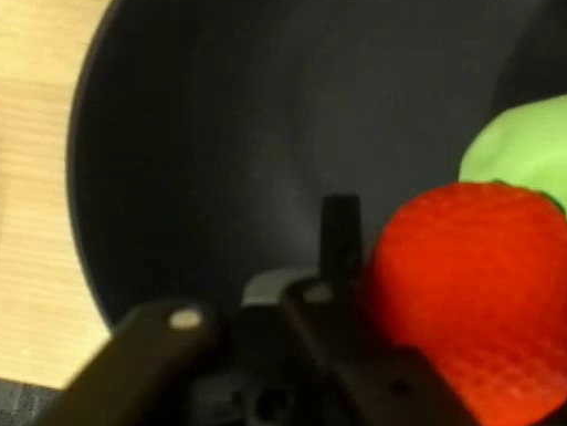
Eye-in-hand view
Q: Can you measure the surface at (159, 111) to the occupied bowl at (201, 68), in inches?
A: 0.6 inches.
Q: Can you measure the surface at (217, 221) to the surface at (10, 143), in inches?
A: 3.3 inches.
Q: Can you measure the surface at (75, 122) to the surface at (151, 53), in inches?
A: 0.9 inches.
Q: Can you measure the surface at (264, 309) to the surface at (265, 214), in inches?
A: 4.6 inches.
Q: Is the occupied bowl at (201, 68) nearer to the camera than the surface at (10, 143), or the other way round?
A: The occupied bowl at (201, 68).
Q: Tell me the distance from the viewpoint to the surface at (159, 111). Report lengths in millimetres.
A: 206 millimetres.
